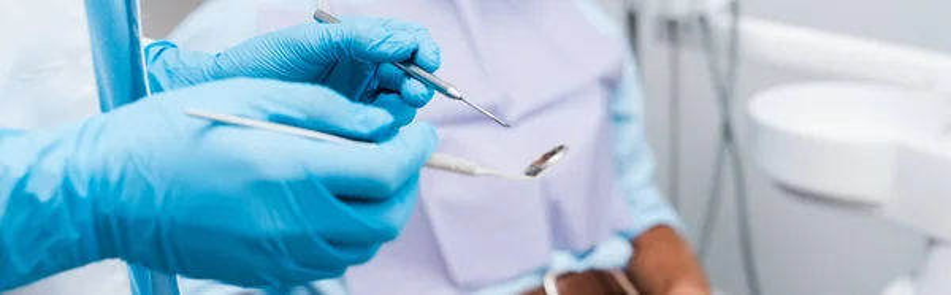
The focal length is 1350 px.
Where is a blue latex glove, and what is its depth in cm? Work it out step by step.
Pixel: (317, 62)
Endpoints: (149, 59), (438, 62)
Size in pixels = sqrt((438 - 149)**2 + (62 - 59)**2) = 289 px
Real size ~ 12.9 cm
Depth = focal length * real size / size in pixels = 1350 * 12.9 / 289 = 60.3 cm
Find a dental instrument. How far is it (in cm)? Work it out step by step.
Pixel: (431, 162)
Endpoints: (184, 111), (546, 168)
Size in pixels = sqrt((546 - 184)**2 + (168 - 111)**2) = 366 px
Real size ~ 16.2 cm
Depth = focal length * real size / size in pixels = 1350 * 16.2 / 366 = 59.8 cm
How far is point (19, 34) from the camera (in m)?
0.569
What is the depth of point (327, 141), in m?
0.538
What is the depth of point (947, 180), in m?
0.788
